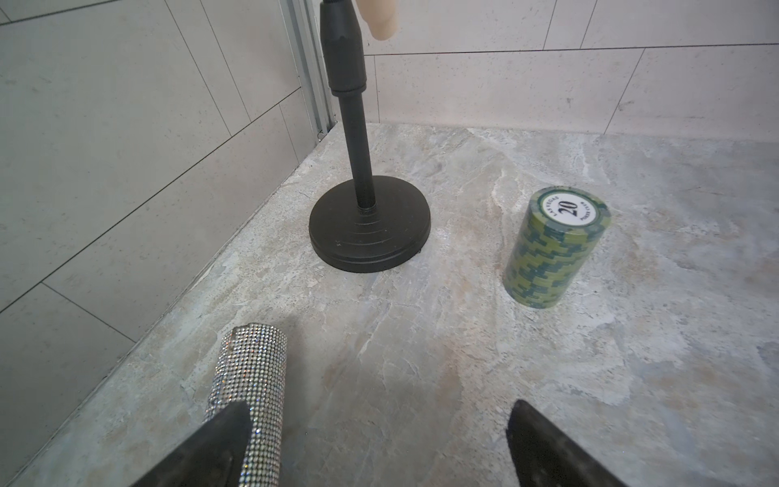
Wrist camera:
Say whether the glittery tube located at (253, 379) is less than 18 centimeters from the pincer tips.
Yes.
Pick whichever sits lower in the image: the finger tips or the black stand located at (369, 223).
The finger tips.
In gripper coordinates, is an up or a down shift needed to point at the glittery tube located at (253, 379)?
Down.
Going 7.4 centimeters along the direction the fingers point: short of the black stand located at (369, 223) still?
Yes.
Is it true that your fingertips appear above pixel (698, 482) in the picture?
Yes.
